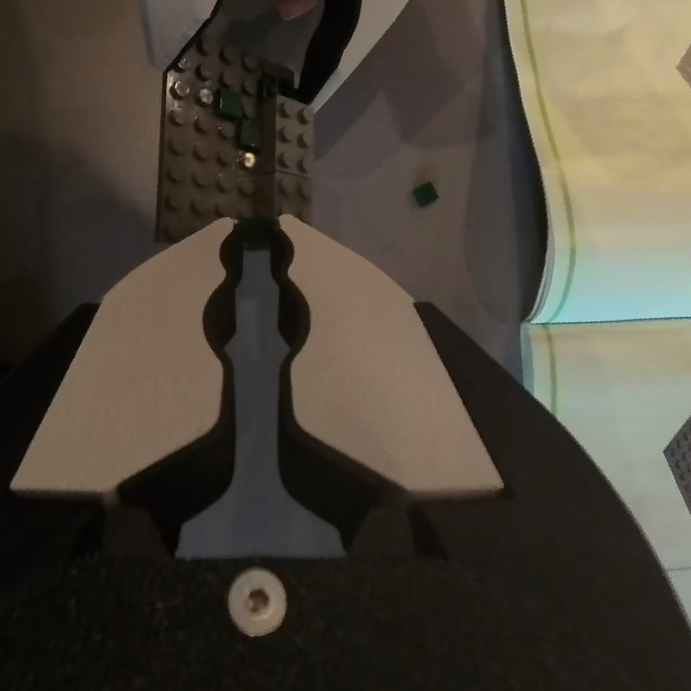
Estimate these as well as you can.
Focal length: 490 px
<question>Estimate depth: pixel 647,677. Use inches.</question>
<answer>~2.4 inches</answer>
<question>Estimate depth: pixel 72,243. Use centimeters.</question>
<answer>~16.9 centimeters</answer>
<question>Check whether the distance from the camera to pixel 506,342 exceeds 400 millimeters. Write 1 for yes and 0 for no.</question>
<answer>0</answer>
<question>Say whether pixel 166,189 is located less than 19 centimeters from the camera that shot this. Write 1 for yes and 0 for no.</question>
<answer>1</answer>
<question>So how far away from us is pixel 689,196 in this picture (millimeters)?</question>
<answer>~213 millimeters</answer>
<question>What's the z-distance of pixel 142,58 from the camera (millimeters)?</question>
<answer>~167 millimeters</answer>
